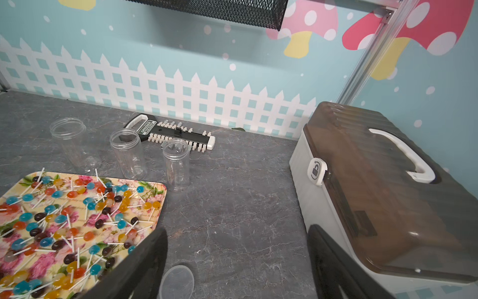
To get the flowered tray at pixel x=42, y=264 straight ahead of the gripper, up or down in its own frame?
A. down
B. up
A
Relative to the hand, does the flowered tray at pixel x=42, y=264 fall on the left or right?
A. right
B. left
B
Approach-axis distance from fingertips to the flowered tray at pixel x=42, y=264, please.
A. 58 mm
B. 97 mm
B
